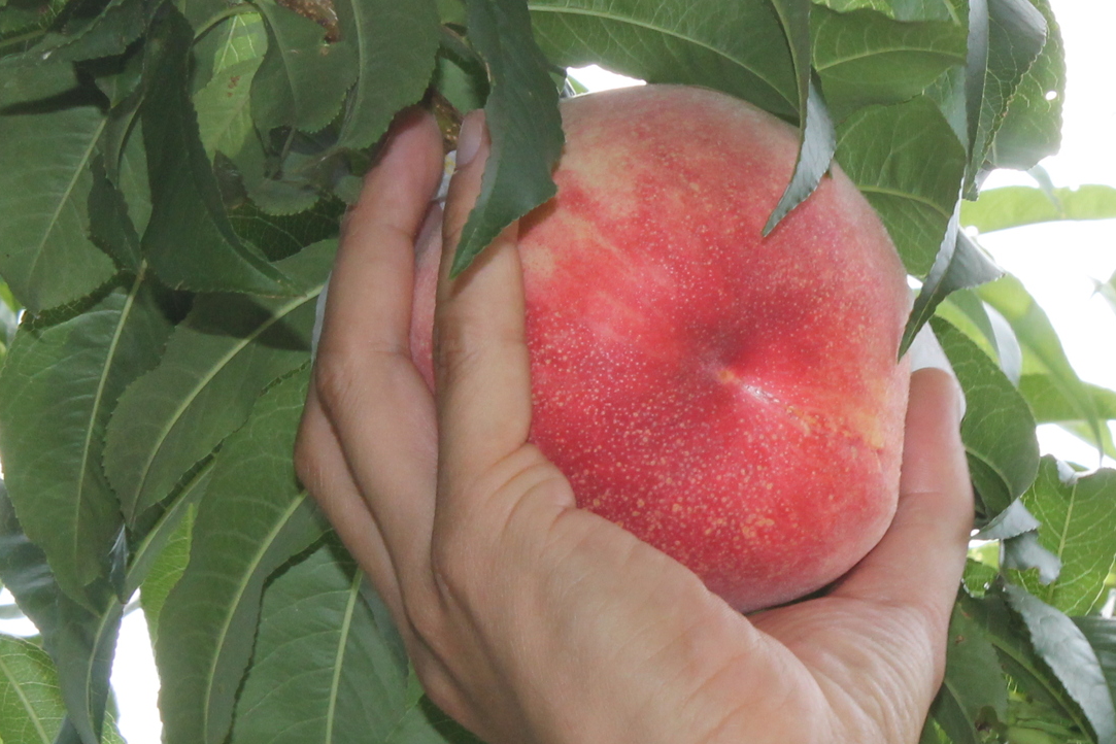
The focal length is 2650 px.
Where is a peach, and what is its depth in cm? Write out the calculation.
Location: (708, 343)
Endpoints: (600, 96), (817, 585)
Apparent size = √((817 - 600)² + (585 - 96)²) = 535 px
Actual size ≈ 8.2 cm
Depth = focal length × actual size / apparent size = 2650 × 8.2 / 535 = 40.6 cm
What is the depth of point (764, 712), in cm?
37.5
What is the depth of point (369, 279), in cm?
39.6
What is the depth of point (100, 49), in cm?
39.2
